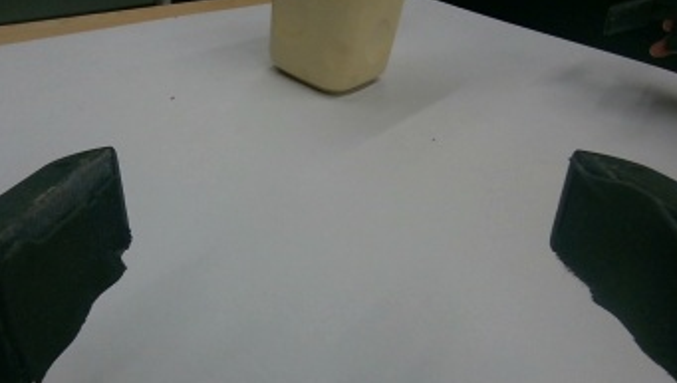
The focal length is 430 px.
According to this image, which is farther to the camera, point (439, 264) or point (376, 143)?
point (376, 143)

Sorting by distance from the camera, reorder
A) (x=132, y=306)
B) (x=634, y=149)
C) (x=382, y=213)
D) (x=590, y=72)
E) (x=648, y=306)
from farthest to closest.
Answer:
(x=590, y=72) → (x=634, y=149) → (x=382, y=213) → (x=132, y=306) → (x=648, y=306)

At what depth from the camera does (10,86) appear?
264mm

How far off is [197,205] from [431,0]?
0.57 meters

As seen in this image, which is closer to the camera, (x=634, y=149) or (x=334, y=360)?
(x=334, y=360)

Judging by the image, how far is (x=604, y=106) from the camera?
41.3cm

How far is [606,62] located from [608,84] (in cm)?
7.7

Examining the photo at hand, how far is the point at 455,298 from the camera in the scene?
0.19 m

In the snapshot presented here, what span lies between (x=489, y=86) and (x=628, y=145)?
0.12m

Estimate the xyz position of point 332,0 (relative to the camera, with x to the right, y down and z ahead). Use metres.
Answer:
(-0.004, -0.130, 0.289)

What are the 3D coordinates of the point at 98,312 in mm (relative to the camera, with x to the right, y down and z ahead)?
(-89, 45, 153)

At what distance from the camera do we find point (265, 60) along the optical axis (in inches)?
14.50

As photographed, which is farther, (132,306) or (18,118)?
(18,118)

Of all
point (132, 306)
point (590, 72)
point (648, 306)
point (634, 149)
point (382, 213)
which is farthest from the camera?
point (590, 72)

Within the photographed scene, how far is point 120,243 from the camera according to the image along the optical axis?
80 mm

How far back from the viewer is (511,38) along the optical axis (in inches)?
21.54

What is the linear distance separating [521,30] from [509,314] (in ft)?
1.66

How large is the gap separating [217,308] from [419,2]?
1.944 feet

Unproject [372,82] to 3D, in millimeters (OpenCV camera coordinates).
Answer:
(28, -94, 369)

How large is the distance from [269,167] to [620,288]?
0.19m

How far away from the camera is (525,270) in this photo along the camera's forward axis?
0.711ft

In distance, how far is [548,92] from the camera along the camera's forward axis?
421 millimetres

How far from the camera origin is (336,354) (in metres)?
0.16
